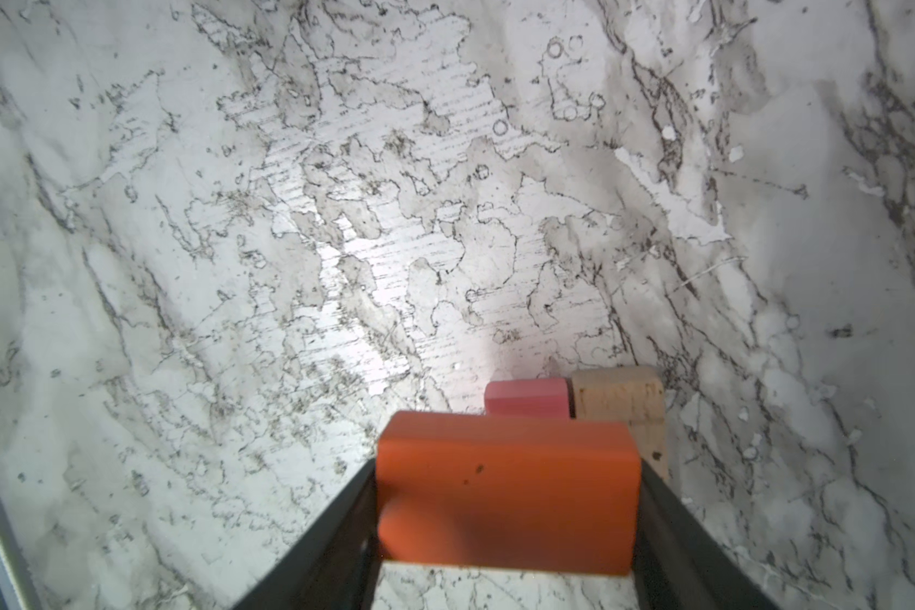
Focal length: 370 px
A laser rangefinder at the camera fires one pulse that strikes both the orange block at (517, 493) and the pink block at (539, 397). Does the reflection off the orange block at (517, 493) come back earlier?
yes
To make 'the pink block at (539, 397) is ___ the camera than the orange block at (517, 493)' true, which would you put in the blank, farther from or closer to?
farther from
